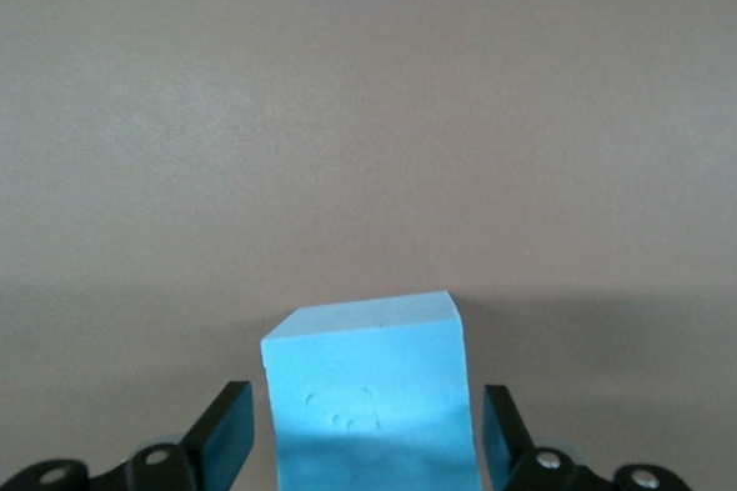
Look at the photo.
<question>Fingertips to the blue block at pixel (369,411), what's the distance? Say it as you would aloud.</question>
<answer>three centimetres</answer>
